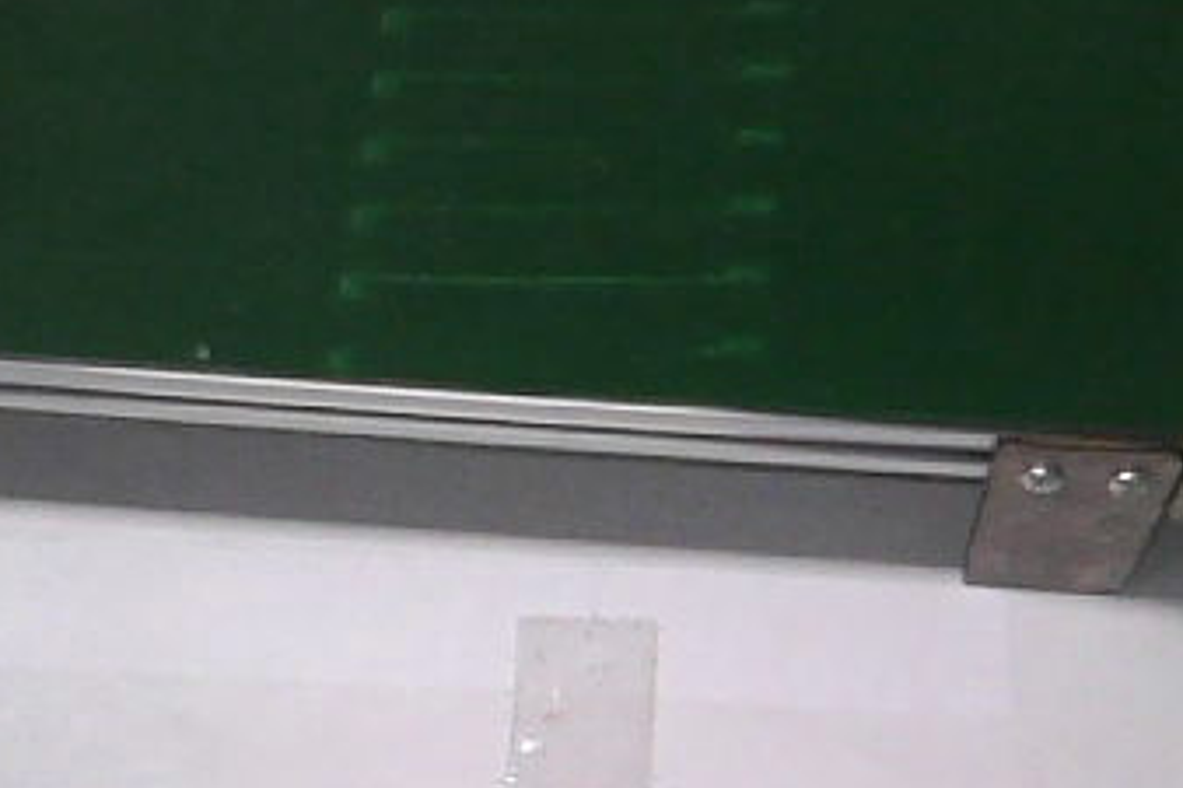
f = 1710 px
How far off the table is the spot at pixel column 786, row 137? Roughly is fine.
approximately 7cm
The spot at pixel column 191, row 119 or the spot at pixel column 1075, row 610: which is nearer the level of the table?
the spot at pixel column 1075, row 610
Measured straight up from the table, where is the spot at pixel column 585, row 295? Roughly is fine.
approximately 7cm
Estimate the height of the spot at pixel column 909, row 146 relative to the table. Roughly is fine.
approximately 7cm
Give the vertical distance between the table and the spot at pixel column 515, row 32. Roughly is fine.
approximately 7cm
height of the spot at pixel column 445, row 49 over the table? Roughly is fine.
approximately 7cm
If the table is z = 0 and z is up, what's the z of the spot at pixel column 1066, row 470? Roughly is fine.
approximately 6cm
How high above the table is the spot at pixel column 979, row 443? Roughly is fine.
approximately 6cm
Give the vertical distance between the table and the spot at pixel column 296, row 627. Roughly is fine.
approximately 0cm
